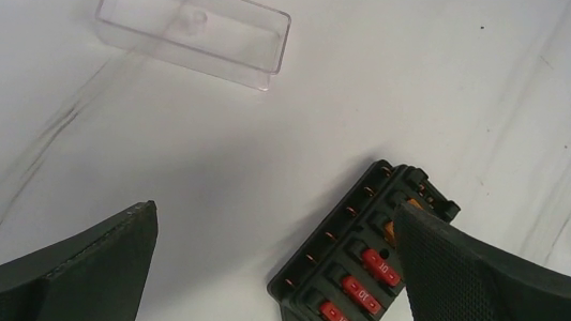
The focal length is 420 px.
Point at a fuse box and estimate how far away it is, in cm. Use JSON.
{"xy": [360, 268], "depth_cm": 19.1}
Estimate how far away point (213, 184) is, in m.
0.211
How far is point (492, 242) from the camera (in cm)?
24.1
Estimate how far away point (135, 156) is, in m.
0.205
